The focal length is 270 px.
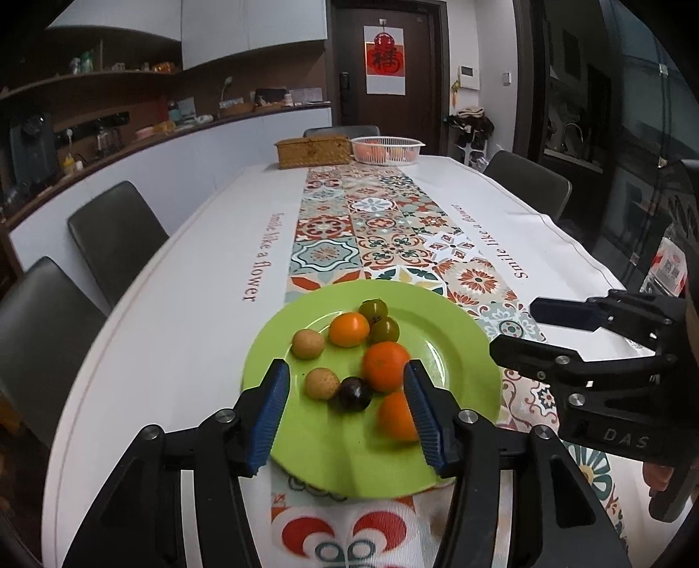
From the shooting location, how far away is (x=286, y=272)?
35.4cm

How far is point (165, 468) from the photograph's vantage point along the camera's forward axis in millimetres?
54

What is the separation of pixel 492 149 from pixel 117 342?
7.648 ft

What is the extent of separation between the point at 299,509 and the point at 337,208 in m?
0.497

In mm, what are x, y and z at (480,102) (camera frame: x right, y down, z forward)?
(1108, -1605, 1586)

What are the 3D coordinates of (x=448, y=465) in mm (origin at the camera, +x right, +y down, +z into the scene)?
(28, 46, 59)

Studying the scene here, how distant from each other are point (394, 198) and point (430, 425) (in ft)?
1.823

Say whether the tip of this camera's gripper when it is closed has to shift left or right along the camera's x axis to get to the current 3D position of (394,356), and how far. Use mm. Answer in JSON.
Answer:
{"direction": "right", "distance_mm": 37}

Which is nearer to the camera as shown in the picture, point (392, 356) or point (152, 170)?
point (392, 356)

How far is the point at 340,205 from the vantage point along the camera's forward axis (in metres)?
0.531

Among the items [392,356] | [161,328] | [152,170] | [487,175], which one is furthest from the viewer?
[152,170]

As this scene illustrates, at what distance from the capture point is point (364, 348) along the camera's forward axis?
24.4 centimetres

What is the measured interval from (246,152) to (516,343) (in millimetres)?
1956

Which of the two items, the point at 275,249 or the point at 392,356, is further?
the point at 275,249

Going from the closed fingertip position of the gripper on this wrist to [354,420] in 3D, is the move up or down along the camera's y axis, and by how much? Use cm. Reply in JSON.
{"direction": "down", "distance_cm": 6.0}

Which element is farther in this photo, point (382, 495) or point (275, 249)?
point (275, 249)

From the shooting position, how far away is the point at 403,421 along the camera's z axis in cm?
16.4

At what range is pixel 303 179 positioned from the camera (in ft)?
2.341

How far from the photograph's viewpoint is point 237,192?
0.675 metres

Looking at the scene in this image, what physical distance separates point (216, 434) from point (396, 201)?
0.547 metres

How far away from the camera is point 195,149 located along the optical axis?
130.5 cm

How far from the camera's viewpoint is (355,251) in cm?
38.8

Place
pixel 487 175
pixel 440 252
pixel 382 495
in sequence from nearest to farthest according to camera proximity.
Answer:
pixel 382 495
pixel 440 252
pixel 487 175

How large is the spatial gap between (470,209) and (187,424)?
602 millimetres

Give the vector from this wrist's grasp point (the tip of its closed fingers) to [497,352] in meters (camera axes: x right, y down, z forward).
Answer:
(0.085, -0.004, 0.001)

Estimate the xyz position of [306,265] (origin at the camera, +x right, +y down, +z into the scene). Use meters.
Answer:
(-0.055, -0.042, 0.364)

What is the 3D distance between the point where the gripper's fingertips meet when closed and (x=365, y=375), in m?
0.086
